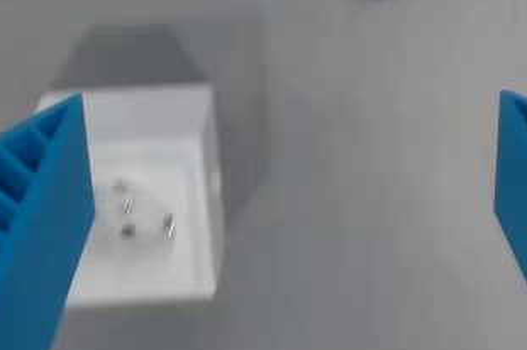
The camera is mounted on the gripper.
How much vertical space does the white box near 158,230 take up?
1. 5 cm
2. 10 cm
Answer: 1
